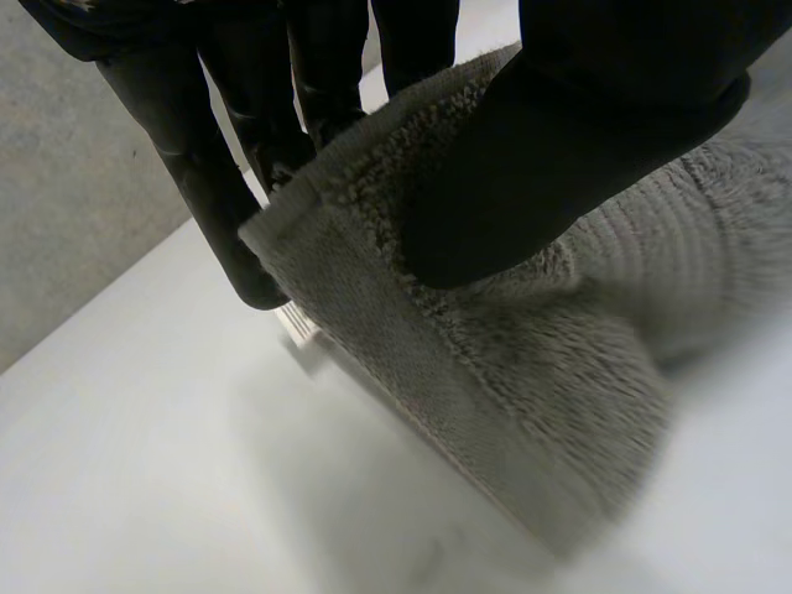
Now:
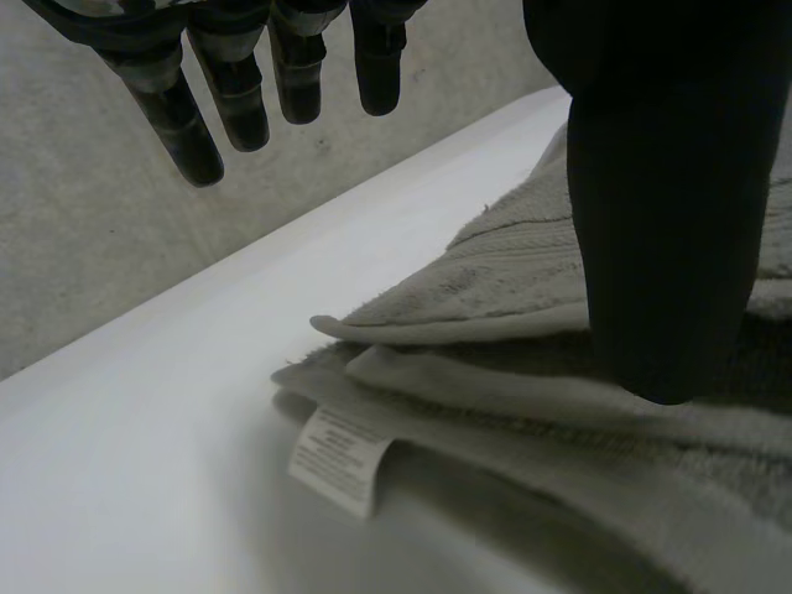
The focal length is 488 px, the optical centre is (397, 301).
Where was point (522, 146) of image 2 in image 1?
out of view
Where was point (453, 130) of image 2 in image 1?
out of view
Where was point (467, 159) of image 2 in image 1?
out of view
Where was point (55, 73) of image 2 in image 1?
out of view
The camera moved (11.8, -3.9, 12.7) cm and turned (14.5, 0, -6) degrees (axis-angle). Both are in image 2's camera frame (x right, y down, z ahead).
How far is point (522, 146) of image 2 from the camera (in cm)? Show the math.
Match in image 1: out of view, so can't triangulate
Depth by eye ≈ 64.0 cm
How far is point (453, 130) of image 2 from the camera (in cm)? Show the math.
Match in image 1: out of view, so can't triangulate
Depth by eye ≈ 81.1 cm
